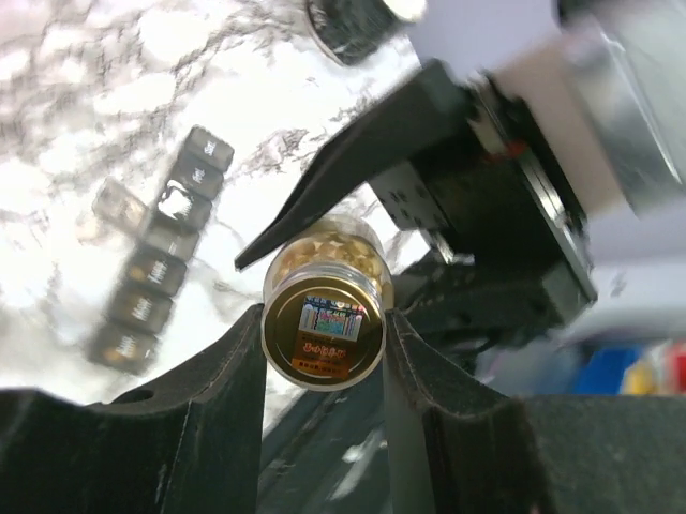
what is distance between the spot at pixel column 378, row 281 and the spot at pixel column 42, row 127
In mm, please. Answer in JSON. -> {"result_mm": 278}
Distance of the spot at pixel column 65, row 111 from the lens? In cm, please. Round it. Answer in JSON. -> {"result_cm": 30}
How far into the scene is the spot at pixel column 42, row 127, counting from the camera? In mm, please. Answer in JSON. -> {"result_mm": 288}
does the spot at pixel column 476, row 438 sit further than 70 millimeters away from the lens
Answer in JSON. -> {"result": false}
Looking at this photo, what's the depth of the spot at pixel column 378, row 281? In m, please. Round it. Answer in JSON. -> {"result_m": 0.15}
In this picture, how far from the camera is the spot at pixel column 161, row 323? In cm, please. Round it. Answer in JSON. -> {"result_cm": 30}
